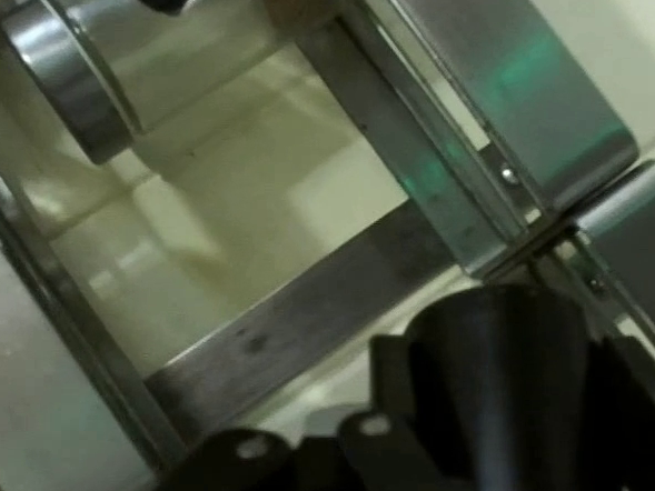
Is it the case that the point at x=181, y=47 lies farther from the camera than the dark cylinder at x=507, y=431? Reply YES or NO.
YES.
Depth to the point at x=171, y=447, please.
Approx. 230 millimeters.
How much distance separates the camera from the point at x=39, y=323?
Approx. 161 millimeters.
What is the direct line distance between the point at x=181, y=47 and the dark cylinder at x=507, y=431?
Approx. 135 millimeters.
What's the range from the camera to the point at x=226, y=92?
Approx. 266 millimeters.
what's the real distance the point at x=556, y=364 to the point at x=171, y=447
Approx. 125 millimeters.
